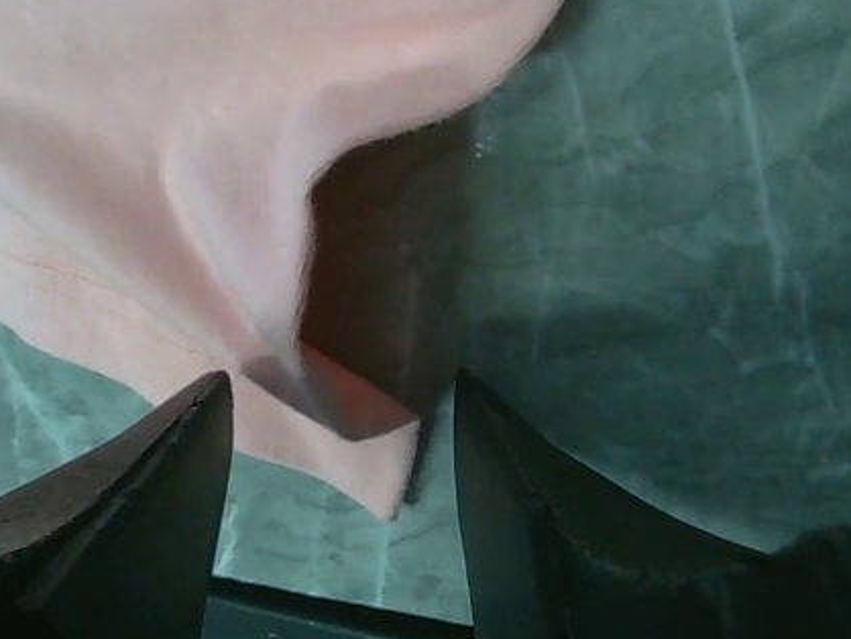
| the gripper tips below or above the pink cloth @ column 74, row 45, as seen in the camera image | below |
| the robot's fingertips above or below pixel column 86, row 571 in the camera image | above |
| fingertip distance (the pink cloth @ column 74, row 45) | 0.087 meters |
